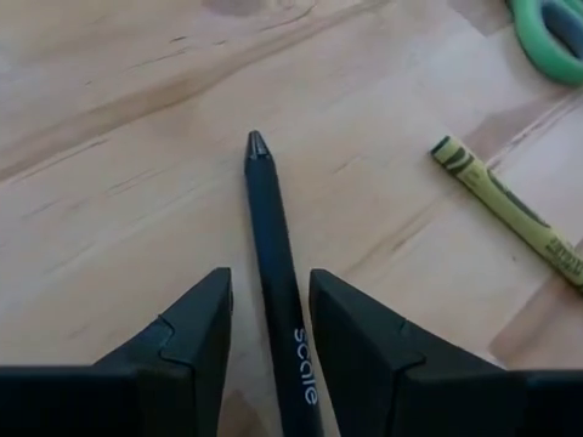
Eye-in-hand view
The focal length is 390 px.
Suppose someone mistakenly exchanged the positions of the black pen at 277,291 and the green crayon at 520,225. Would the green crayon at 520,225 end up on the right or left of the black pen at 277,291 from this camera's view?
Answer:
Left.
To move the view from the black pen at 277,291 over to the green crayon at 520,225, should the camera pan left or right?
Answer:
Right.
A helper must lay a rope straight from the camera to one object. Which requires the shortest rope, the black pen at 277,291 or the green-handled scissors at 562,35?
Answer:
The black pen.
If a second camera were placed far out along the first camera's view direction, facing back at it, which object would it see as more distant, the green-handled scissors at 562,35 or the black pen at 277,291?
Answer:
The black pen.
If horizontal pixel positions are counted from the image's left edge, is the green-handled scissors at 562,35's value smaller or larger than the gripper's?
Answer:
Larger.
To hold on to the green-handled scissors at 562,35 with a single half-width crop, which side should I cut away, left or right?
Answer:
Left.
